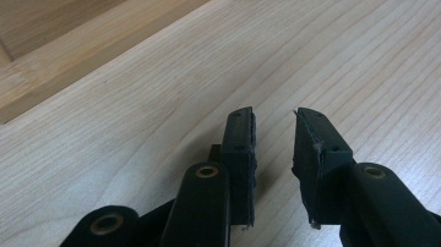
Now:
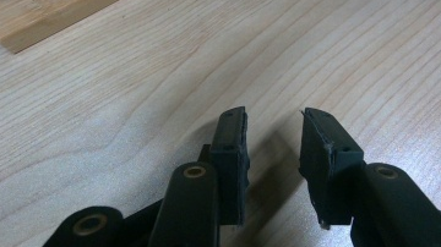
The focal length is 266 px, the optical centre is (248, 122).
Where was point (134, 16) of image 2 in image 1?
[115, 80]
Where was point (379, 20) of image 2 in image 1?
[344, 71]
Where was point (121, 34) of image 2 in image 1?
[104, 99]
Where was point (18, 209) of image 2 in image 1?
out of view
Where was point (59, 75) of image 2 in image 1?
[45, 142]
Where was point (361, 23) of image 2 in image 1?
[328, 76]
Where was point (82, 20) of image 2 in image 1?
[67, 87]
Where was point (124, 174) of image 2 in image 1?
hidden
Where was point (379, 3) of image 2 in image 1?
[344, 55]
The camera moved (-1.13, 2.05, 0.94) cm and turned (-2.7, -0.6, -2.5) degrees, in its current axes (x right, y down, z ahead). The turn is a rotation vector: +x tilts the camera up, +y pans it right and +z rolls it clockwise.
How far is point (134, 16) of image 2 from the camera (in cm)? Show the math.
Match in image 1: (115, 80)
Lens distortion: small
Corrected for the turn = (115, 80) rotated by (2.7, 0.6, 2.5) degrees = (120, 62)
Shift in y = 62 - 16 = 46 px
Pixels from centre = 62 - 122 = -60 px
Depth = (focal length * move down - pixels from centre * move ahead) / shift = (266 * 2.05 - (-60) * 0.94) / 46 = (545.3 - (-56.4)) / 46 = 601.7 / 46 = 13.1 cm
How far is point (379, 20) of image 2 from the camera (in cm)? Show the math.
Match in image 1: (344, 71)
Lens distortion: small
Corrected for the turn = (344, 71) rotated by (2.7, 0.6, 2.5) degrees = (351, 62)
Shift in y = 62 - 20 = 42 px
Pixels from centre = 62 - 122 = -60 px
Depth = (focal length * move down - pixels from centre * move ahead) / shift = (266 * 2.05 - (-60) * 0.94) / 42 = (545.3 - (-56.4)) / 42 = 601.7 / 42 = 14.3 cm
